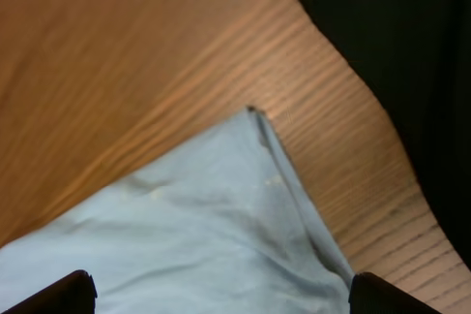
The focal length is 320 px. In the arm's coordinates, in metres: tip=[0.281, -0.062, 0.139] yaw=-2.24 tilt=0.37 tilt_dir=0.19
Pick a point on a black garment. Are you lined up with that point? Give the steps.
Black garment: pixel (438, 52)
Going straight down, the gripper lands at: (277, 184)
Error right in the image ≈ 0.093 m
Error up in the image ≈ 0.087 m
Image right, in the arm's axes = (cos(yaw), sin(yaw)) = (cos(-2.24), sin(-2.24)) = (-0.620, -0.784)
Image up, in the arm's axes = (-sin(yaw), cos(yaw)) = (0.784, -0.620)
Move = error right × image right + error up × image up = 0.093 × (-0.620, -0.784) + 0.087 × (0.784, -0.620) = (0.011, -0.127) m
New position = tip + move = (0.281, -0.062) + (0.011, -0.127) = (0.292, -0.189) m
Length of the move = √(0.011² + (-0.127)²) = 0.127 m
Lined up (within 0.02 m)? 0.127 ≥ 0.02, so no
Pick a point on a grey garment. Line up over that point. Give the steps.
Grey garment: pixel (199, 238)
Going straight down, the gripper lands at: (277, 184)
Error right in the image ≈ -0.061 m
Error up in the image ≈ -0.051 m
Image right, in the arm's axes = (cos(yaw), sin(yaw)) = (cos(-2.24), sin(-2.24)) = (-0.620, -0.784)
Image up, in the arm's axes = (-sin(yaw), cos(yaw)) = (0.784, -0.620)
Move = error right × image right + error up × image up = -0.061 × (-0.620, -0.784) + (-0.051) × (0.784, -0.620) = (-0.002, 0.079) m
New position = tip + move = (0.281, -0.062) + (-0.002, 0.079) = (0.279, 0.017) m
Length of the move = √((-0.002)² + 0.079²) = 0.079 m
Lined up before moving (within 0.02 m)? 0.079 ≥ 0.02, so no
